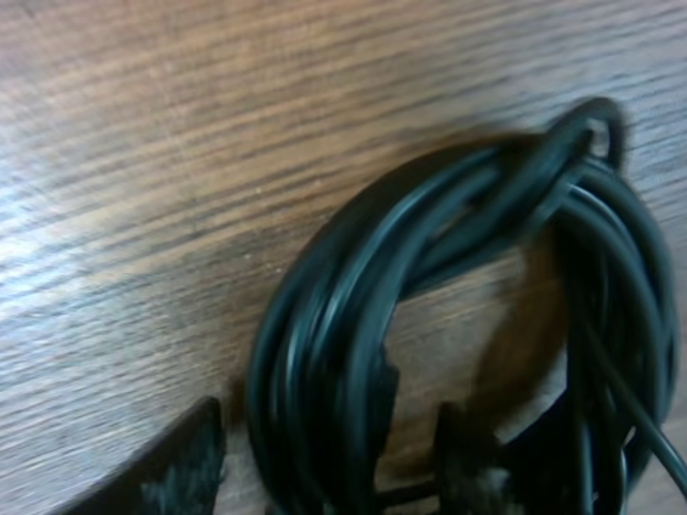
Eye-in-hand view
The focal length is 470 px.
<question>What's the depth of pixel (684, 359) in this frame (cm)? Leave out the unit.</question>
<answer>12.0</answer>
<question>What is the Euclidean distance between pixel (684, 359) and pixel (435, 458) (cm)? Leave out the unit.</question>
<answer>7.5</answer>
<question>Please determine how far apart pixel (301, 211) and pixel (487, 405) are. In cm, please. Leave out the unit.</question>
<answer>6.5</answer>
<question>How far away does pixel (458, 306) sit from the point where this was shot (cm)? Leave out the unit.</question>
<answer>10.7</answer>
